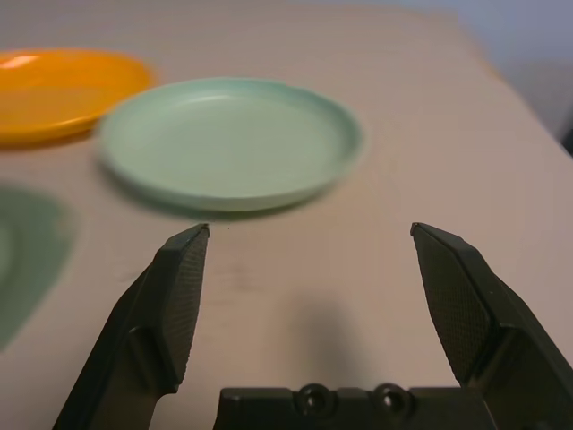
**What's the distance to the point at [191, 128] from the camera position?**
roughly 28.1cm

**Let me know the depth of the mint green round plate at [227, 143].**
roughly 26.9cm

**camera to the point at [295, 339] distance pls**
roughly 15.2cm

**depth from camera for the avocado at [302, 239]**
avocado not found

